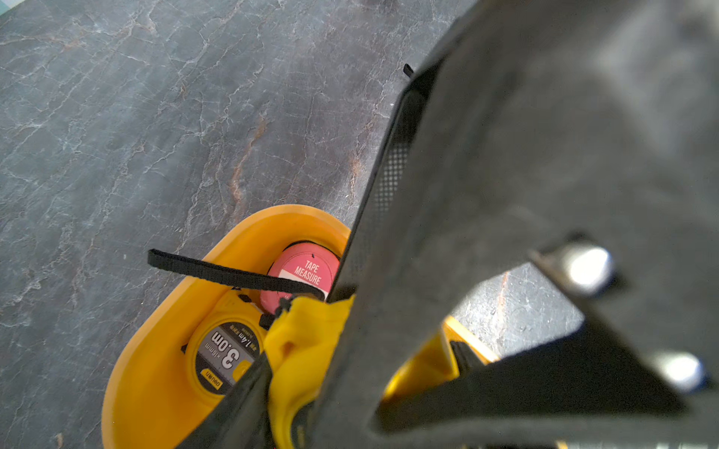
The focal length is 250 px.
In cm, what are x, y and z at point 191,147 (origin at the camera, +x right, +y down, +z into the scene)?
(-16.1, -6.1, 23.5)

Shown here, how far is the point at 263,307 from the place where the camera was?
0.184 meters

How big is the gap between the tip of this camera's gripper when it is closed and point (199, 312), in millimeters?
128

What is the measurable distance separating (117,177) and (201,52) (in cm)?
14.3

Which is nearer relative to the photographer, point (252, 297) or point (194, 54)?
point (252, 297)

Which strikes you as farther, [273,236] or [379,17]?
[379,17]

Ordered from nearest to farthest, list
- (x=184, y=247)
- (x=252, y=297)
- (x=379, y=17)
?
1. (x=252, y=297)
2. (x=184, y=247)
3. (x=379, y=17)

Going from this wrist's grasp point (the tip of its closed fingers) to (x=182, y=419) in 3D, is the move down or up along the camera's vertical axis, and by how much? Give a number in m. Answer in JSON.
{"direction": "down", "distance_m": 0.067}

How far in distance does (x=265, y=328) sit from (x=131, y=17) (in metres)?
0.337

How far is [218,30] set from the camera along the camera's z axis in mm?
271

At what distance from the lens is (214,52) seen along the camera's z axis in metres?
0.263

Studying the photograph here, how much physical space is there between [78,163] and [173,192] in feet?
0.284

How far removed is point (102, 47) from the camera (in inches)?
9.96

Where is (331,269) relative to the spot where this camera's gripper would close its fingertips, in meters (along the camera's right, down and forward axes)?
(-0.024, -0.013, 0.096)

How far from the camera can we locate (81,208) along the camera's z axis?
0.213m

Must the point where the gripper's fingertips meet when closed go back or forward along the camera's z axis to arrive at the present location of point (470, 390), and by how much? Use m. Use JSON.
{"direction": "back", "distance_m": 0.046}

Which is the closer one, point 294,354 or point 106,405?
point 294,354

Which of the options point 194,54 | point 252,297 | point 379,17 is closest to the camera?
point 252,297

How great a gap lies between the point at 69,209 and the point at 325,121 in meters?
0.231

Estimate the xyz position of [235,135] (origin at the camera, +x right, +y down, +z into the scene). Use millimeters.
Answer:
(-122, -73, 241)

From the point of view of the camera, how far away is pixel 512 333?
0.709ft

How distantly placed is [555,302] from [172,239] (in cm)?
34.0

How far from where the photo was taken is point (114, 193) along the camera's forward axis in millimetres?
218

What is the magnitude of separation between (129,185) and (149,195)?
20mm

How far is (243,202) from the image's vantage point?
0.225 meters

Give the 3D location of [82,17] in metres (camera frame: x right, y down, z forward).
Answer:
(-0.292, -0.194, 0.260)

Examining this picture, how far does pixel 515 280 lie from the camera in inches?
8.99
